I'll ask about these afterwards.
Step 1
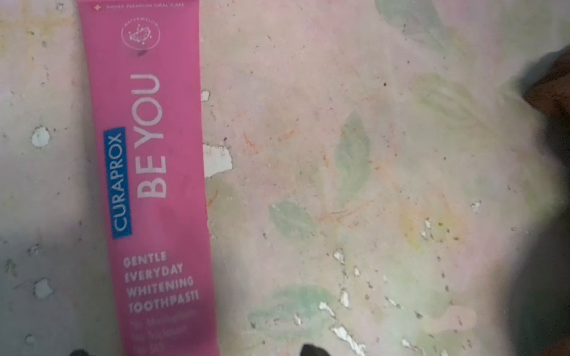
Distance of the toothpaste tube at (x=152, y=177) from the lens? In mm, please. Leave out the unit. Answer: 99
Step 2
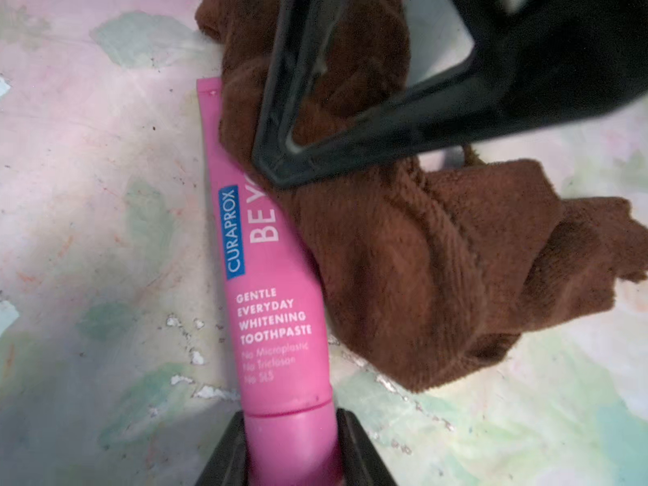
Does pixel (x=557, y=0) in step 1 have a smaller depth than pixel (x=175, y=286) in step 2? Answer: Nope.
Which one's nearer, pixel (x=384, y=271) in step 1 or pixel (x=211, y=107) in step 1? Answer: pixel (x=211, y=107) in step 1
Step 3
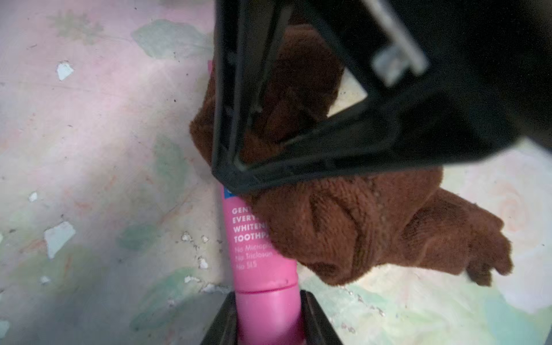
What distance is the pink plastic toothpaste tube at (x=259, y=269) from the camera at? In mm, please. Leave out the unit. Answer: 79
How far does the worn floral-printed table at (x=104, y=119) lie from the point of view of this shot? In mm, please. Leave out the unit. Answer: 110
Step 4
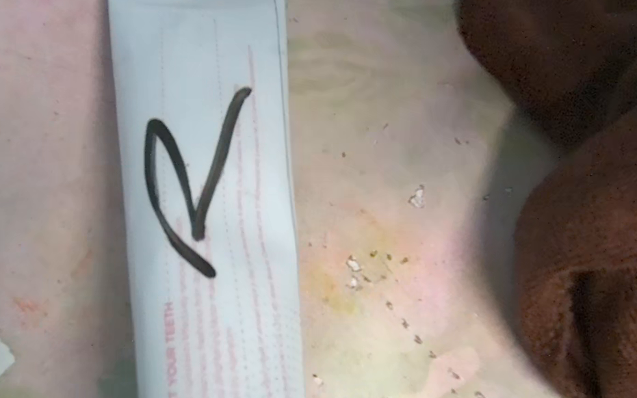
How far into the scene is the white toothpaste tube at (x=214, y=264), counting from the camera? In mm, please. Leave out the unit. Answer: 101
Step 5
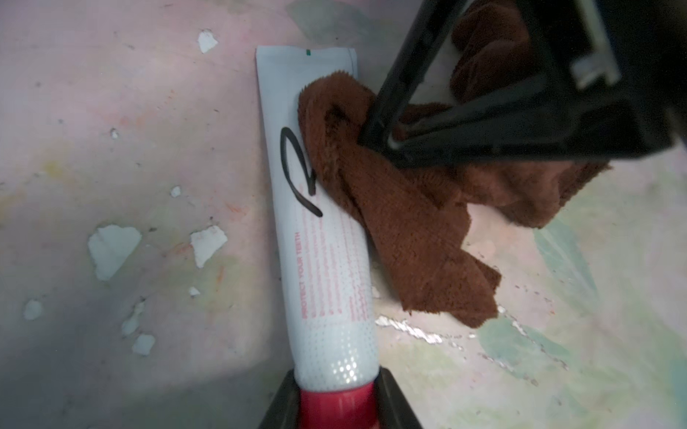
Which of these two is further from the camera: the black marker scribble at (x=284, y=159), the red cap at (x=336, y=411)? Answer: black marker scribble
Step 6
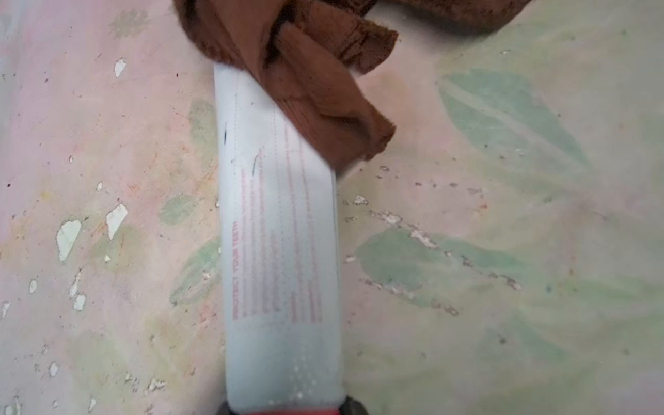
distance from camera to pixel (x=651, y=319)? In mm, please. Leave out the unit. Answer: 97
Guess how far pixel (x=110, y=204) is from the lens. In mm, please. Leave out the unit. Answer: 163
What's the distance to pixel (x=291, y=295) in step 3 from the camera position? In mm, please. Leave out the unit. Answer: 80
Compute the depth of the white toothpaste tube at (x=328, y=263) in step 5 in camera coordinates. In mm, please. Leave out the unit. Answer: 87
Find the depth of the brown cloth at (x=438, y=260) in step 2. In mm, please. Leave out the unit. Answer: 83
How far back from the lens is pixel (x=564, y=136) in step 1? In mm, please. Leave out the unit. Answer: 222
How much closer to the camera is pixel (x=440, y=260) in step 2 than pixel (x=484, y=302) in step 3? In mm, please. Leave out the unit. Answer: 25
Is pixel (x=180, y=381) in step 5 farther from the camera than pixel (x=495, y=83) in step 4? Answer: Nope.
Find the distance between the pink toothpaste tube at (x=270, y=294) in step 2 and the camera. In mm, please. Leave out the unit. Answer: 81
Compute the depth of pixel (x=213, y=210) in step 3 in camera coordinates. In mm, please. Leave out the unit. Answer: 104
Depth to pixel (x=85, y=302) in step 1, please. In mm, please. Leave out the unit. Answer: 102
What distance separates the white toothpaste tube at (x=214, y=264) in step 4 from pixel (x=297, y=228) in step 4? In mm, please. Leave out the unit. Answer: 34
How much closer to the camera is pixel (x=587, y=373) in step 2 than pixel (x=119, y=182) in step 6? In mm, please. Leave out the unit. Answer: 46
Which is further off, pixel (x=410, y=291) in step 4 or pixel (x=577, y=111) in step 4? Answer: pixel (x=577, y=111) in step 4
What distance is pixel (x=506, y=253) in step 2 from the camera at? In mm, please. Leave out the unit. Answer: 90
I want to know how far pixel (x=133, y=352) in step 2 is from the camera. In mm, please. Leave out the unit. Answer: 89
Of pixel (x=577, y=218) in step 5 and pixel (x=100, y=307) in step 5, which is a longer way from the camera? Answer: pixel (x=577, y=218) in step 5
